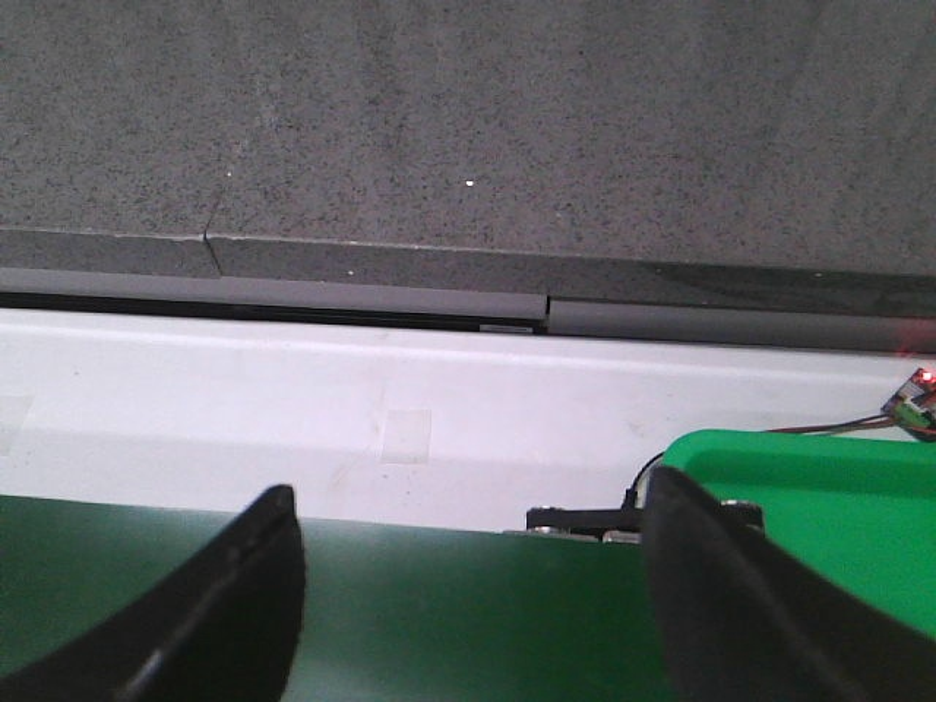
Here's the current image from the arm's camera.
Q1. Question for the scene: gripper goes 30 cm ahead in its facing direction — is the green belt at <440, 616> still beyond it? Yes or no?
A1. no

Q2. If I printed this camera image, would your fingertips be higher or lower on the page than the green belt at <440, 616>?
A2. The fingertips are higher in the camera image.

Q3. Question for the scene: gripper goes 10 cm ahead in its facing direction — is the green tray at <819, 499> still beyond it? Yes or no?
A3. yes

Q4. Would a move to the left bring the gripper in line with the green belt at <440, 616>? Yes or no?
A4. yes

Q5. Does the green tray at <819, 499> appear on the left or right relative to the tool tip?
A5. Should be right.

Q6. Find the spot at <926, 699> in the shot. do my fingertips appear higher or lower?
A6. The fingertips are higher in the shot.

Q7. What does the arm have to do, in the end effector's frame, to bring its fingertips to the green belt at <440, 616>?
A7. It's 1.5 cm to the left, 17.6 cm down and 17.8 cm forward in the gripper's frame.

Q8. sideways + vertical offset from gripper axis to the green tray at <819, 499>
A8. The alignment correction needed for the green tray at <819, 499> in gripper coordinates is 21.2 cm to the right and 17.8 cm down.

